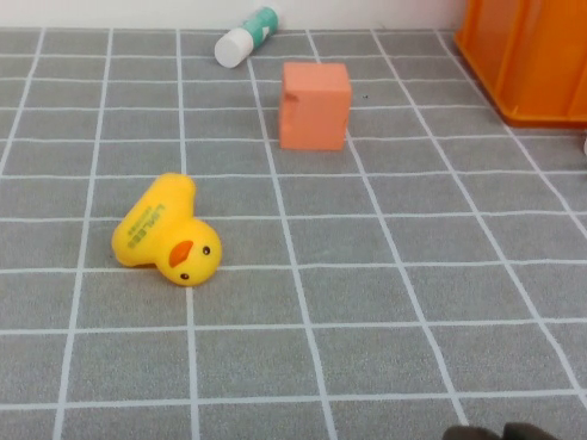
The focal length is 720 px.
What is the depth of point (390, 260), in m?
0.34
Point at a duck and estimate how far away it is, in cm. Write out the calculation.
Position in the image: (160, 235)
Edges: (135, 204), (216, 269)
Apparent size = √((216 - 135)² + (269 - 204)²) = 104 px
Actual size ≈ 4.4 cm
Distance from the camera = focal length × actual size / apparent size = 720 × 4.4 / 104 = 30.5 cm
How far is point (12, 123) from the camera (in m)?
0.44
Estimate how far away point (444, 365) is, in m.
0.29
